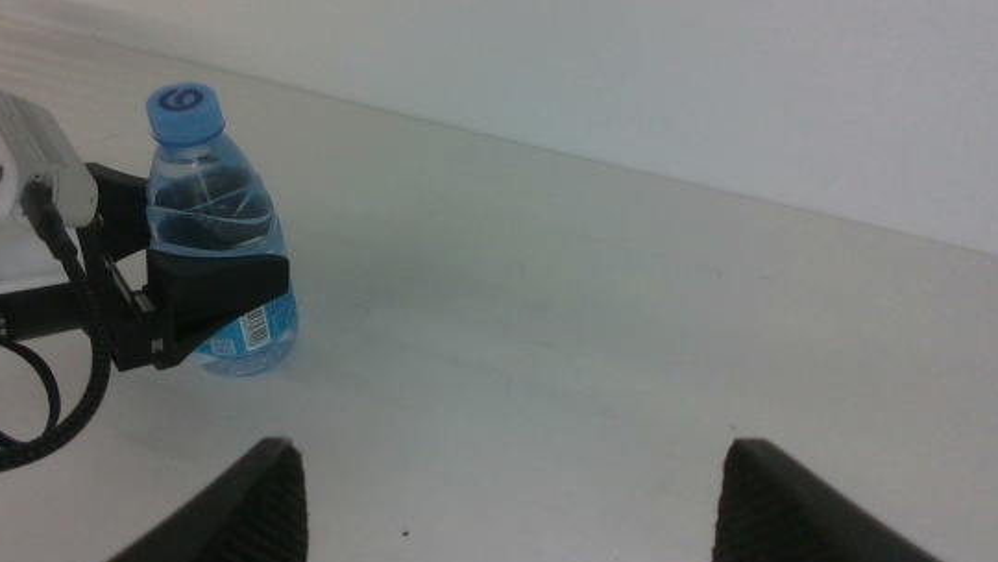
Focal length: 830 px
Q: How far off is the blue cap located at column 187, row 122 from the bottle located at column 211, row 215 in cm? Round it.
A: 5 centimeters
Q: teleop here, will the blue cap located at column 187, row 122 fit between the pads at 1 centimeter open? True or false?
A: false
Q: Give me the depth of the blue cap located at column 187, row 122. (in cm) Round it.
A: 37 centimeters
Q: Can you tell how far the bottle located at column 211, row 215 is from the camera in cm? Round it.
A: 40 centimeters
